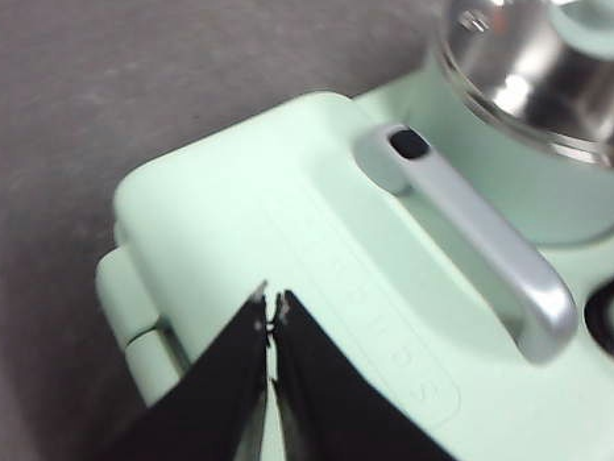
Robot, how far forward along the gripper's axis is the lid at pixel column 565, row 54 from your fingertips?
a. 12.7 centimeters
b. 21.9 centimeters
b.
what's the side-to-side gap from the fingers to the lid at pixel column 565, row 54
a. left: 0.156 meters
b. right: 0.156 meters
b.
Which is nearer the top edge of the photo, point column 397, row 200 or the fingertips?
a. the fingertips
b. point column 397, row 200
b.
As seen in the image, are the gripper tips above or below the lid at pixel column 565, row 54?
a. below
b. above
a.
